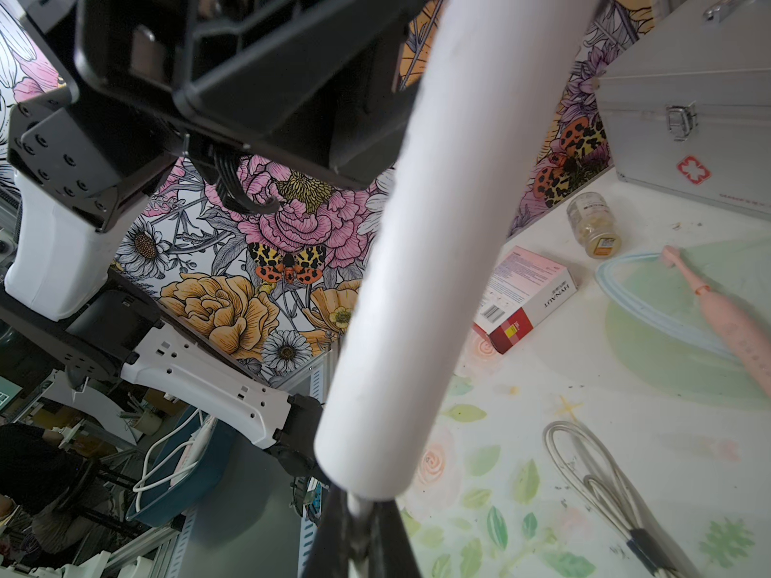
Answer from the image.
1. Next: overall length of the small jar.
9.6 cm
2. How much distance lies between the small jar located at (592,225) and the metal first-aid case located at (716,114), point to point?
14.1 cm
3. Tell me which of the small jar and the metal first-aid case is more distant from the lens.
the small jar
